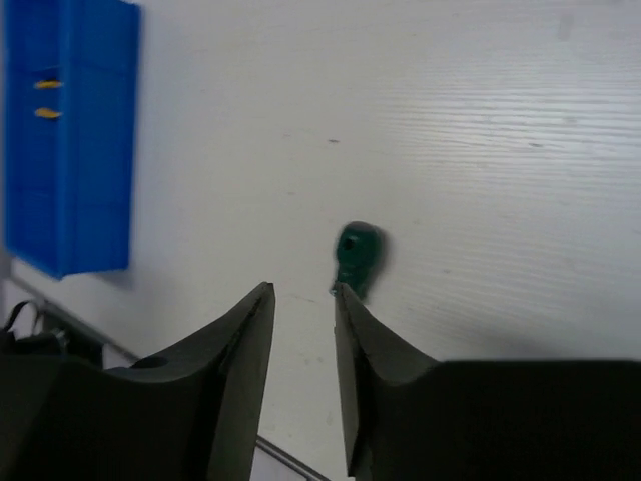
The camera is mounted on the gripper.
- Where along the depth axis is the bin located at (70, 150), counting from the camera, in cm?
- It's 43.8 cm away.
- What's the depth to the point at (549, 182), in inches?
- I'd say 9.3 in.
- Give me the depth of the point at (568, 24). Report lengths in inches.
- Approximately 8.9 in.
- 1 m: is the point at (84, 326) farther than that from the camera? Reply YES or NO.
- NO.
